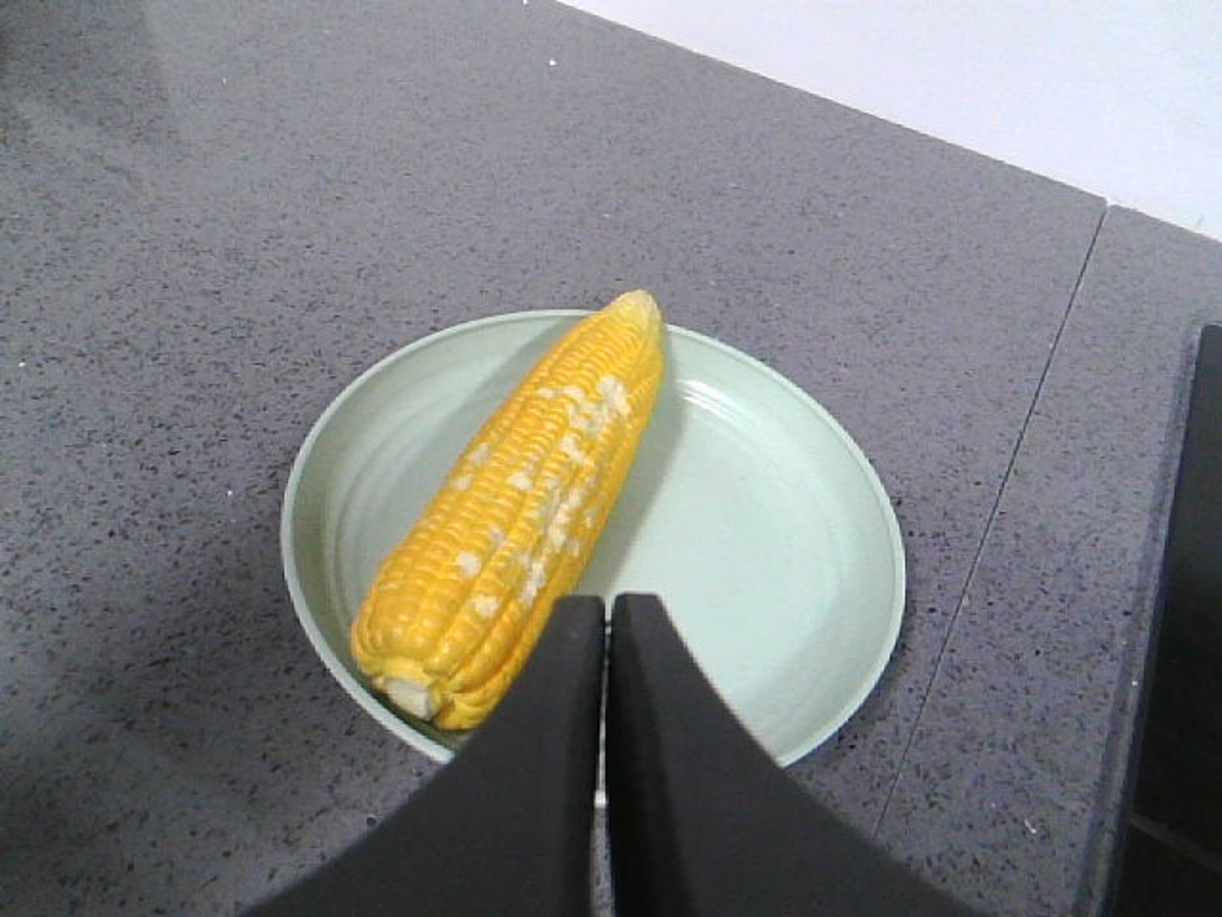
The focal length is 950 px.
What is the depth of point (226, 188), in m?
0.430
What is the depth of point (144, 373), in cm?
34.0
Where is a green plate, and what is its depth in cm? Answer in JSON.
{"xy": [753, 516], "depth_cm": 32.4}
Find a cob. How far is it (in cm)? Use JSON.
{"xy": [455, 610], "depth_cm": 24.7}
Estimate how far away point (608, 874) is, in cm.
23.8
